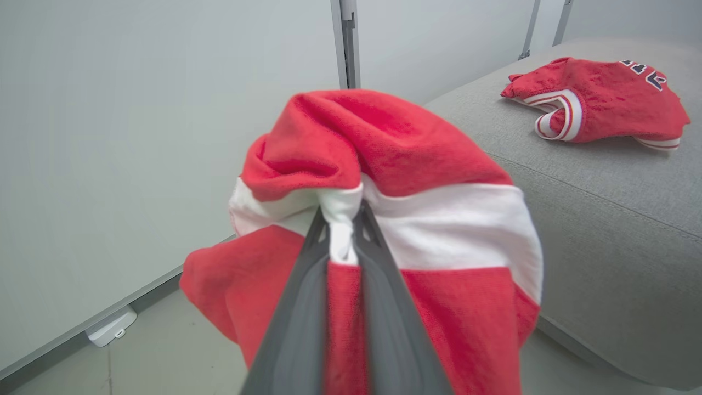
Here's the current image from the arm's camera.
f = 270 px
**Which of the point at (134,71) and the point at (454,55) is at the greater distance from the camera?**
The point at (454,55).

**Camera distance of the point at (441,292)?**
Around 3.4 inches.

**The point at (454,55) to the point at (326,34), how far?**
Around 22.2 inches.

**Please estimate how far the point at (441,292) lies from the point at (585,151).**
Around 15.5 inches.

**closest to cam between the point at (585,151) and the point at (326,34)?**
The point at (585,151).

